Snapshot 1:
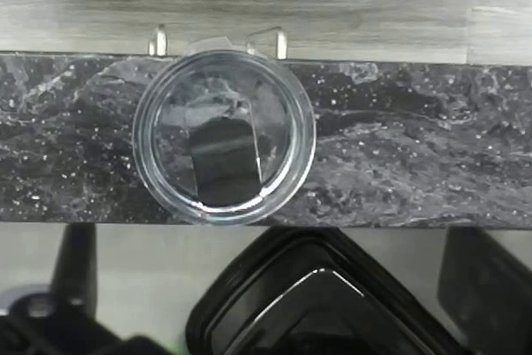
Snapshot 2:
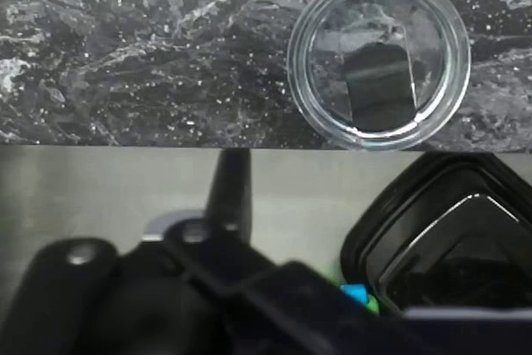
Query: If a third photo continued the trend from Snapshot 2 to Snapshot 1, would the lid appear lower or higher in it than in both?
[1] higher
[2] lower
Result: [2] lower
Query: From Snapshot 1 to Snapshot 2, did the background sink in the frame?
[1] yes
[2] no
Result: [2] no
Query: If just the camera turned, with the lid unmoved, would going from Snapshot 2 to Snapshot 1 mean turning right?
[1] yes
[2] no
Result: [1] yes
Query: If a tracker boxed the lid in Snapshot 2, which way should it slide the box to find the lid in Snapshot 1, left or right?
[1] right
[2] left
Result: [2] left
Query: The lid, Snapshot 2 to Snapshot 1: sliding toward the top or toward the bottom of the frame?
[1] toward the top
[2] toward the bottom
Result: [2] toward the bottom
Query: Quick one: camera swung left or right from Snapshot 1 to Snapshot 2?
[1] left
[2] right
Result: [1] left
